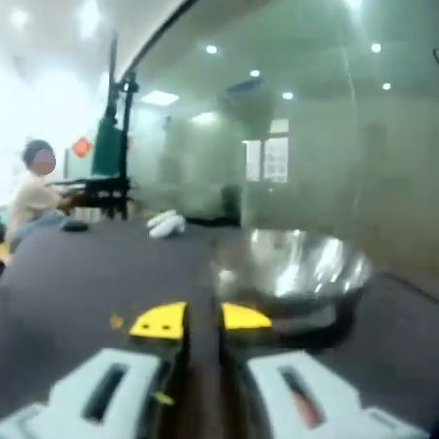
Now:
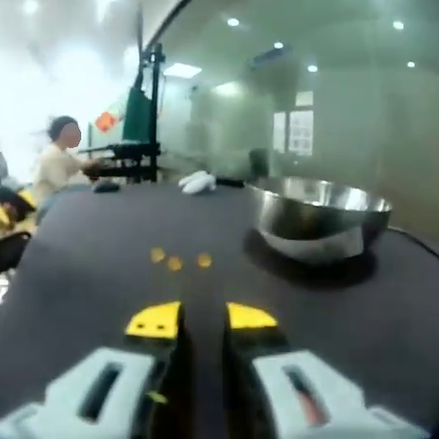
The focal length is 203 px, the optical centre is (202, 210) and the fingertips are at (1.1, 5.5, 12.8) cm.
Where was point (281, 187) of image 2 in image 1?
[249, 241]
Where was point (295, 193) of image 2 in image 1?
[263, 249]
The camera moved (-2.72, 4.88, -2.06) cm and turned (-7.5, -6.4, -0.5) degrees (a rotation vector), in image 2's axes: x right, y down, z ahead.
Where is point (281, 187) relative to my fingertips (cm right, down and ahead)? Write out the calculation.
Same point in image 1: (249, 241)
Lens distortion: too large to triangulate
Depth by eye ≈ 30.7 cm
Right of the camera ≈ 12.8 cm
Down from the camera ≈ -3.8 cm
From the fingertips = (right, down, depth) - fingertips = (12.8, -3.8, 30.7) - (1.1, 5.5, 12.8) = (11.7, -9.3, 17.9) cm
Between the fingers? no
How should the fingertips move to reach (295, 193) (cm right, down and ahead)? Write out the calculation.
Same point in image 1: (263, 249)
Lens distortion: too large to triangulate
Depth by eye ≈ 30.1 cm
Right of the camera ≈ 14.9 cm
Down from the camera ≈ -2.7 cm
From the fingertips = (right, down, depth) - fingertips = (14.9, -2.7, 30.1) - (1.1, 5.5, 12.8) = (13.8, -8.2, 17.3) cm
Between the fingers? no
